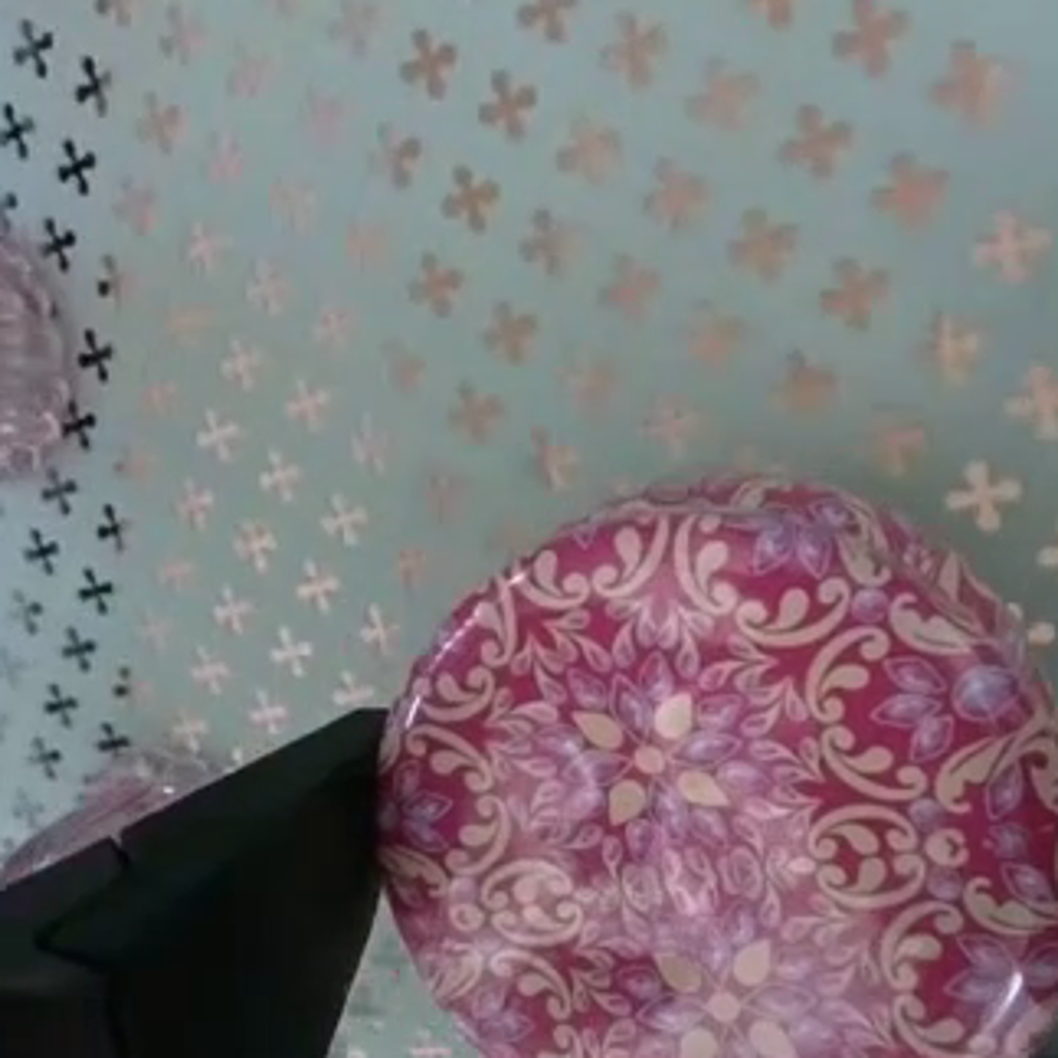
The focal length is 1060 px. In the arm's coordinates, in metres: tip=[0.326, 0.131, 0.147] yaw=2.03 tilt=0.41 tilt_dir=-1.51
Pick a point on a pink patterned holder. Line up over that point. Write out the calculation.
Pink patterned holder: at (732, 804)
Going straight down, the gripper lands at: (717, 758)
Error right in the picture: about 0.007 m
Error up in the picture: about 0.005 m (as if seen from straight overhead; perspective puts the point's pixel below the landing spot)
Picture right, in the arm's axes = (cos(yaw), sin(yaw)) = (cos(2.03), sin(2.03)) = (-0.443, 0.896)
Picture up, in the arm's axes = (-sin(yaw), cos(yaw)) = (-0.896, -0.443)
Move = error right * picture right + error up * picture up = 0.007 * (-0.443, 0.896) + 0.005 * (-0.896, -0.443) = (-0.008, 0.004) m
New position = tip + move = (0.326, 0.131) + (-0.008, 0.004) = (0.318, 0.135) m
Length of the move = sqrt((-0.008)^2 + 0.004^2) = 0.009 m
Lined up already (within 0.02 m)? 0.009 < 0.02, so yes
